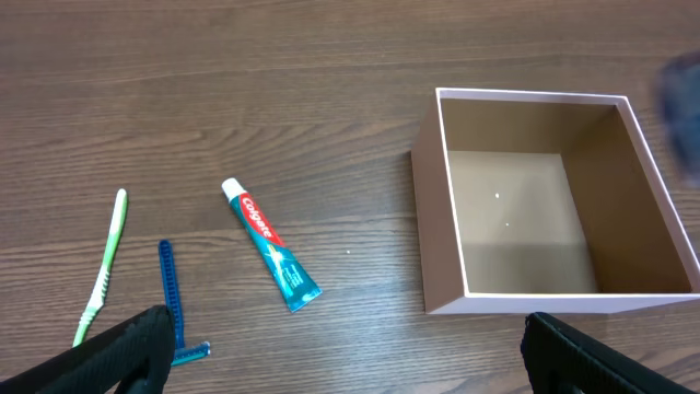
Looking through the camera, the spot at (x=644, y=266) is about 0.302 m away.
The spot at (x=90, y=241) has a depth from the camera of 0.341 m.
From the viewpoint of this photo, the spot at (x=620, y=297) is 0.257 m away.
